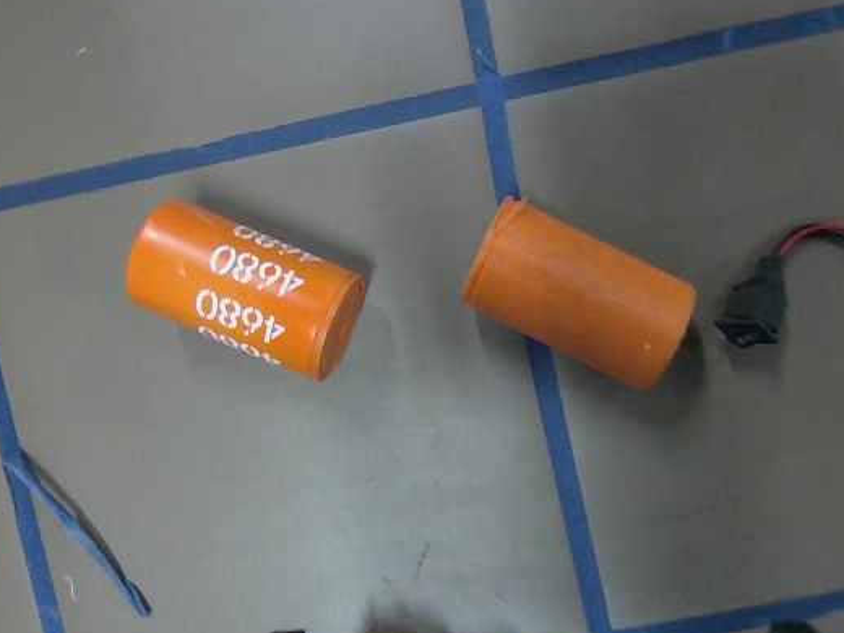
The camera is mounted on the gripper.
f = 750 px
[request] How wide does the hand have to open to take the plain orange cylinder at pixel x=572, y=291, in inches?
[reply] 1.7 in.
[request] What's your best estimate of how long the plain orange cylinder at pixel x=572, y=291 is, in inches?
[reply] 3.2 in.
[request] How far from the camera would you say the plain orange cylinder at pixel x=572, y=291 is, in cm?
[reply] 27.4 cm.
